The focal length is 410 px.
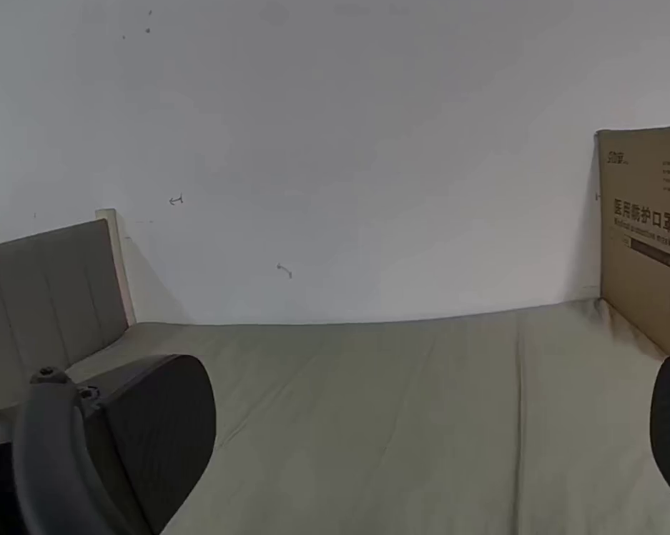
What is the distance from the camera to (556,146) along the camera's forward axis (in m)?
0.965

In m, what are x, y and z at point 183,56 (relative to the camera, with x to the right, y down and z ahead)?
(-0.500, -0.610, 1.095)

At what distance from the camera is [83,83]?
118.9cm

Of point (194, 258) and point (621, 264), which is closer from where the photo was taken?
point (621, 264)

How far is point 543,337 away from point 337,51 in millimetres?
932

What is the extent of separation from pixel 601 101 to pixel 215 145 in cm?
114.4

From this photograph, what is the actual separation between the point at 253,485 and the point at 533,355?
635 mm

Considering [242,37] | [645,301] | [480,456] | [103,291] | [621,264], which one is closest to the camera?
[480,456]

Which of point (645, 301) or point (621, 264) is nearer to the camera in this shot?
point (645, 301)

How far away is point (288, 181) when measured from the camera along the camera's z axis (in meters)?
1.135

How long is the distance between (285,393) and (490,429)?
1.384ft

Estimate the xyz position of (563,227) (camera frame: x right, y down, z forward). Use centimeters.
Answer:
(64.7, -9.4, 102.6)

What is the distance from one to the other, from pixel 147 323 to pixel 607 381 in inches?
52.61

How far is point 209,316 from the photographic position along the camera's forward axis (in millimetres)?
1304

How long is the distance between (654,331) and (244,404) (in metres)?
0.920

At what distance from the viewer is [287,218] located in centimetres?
116.5

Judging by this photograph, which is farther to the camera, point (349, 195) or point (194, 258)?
point (194, 258)

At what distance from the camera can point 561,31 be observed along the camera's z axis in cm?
86.1

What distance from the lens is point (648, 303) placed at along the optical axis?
2.511 feet

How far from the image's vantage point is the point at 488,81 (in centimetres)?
95.0

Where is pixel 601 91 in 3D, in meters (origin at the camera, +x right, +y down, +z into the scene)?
(0.746, -0.476, 0.888)

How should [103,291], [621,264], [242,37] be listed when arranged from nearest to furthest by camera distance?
[621,264] < [242,37] < [103,291]

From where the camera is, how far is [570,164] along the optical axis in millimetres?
972
